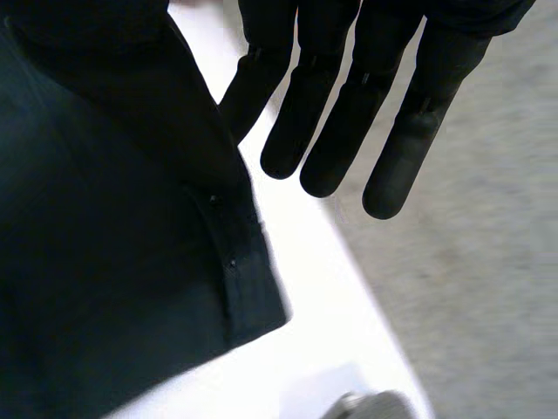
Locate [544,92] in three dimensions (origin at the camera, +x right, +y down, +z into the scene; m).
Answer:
(0.371, -0.157, 0.470)

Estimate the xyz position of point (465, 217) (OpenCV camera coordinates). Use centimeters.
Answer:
(31.0, 1.8, 55.9)

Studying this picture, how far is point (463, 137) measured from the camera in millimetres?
546

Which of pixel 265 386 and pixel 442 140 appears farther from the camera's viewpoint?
pixel 442 140

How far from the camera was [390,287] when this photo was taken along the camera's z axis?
64.7cm

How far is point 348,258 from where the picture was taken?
667mm

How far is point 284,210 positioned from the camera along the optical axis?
0.57 metres

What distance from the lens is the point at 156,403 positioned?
26.5 centimetres

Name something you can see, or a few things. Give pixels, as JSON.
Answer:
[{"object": "garment", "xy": [105, 263]}]

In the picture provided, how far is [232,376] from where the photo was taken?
0.33 metres

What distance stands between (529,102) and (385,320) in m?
0.43

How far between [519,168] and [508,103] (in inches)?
3.83

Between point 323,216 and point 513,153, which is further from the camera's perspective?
point 323,216

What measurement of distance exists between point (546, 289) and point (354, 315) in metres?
0.28

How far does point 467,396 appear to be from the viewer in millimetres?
590

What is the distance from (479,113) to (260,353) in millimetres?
476

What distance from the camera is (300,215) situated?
602mm

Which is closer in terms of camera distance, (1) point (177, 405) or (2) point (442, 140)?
(1) point (177, 405)
